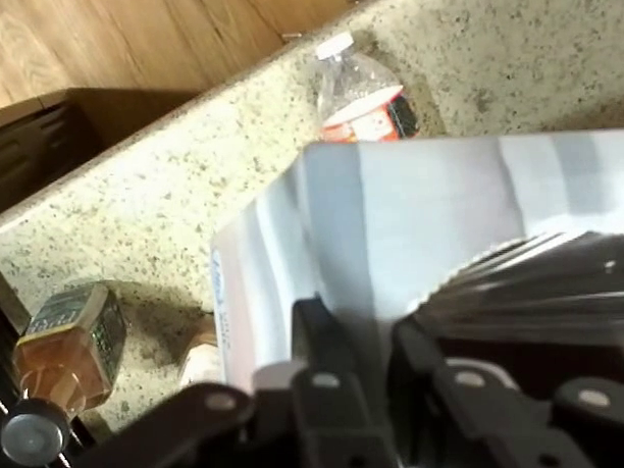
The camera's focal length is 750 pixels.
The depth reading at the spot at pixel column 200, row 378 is 55 cm.
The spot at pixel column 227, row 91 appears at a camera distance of 62 cm.
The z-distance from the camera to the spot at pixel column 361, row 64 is 58 cm.
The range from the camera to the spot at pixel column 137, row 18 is 142 cm.
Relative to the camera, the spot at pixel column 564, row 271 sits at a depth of 18 cm.
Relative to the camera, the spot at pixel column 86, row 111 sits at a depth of 144 cm.
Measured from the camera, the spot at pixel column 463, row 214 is 18 cm away.
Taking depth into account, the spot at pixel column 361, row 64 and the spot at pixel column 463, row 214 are 42 cm apart.
